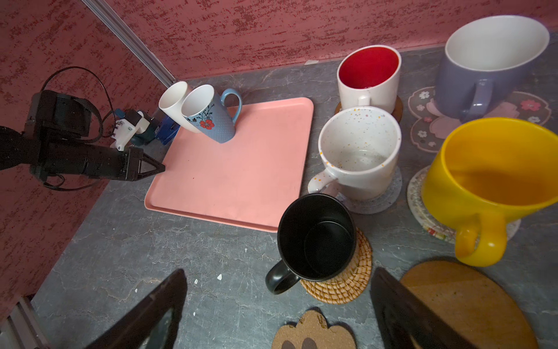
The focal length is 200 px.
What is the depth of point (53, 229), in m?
0.546
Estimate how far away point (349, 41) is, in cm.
43.6
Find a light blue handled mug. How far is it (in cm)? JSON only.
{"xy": [204, 110], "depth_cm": 38.5}
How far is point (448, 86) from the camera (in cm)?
25.8
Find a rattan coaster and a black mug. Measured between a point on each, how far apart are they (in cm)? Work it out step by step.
Rattan coaster: at (340, 290), depth ~ 25.0 cm
Black mug: at (316, 231), depth ~ 28.4 cm
Offset across the image ~ 6.4 cm
Depth offset = 28.4 - 25.0 = 3.4 cm
Distance = sqrt(offset across the image**2 + depth offset**2) = sqrt(6.4**2 + 3.4**2) = 7.2 cm
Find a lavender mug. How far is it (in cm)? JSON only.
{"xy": [493, 49], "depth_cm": 25.5}
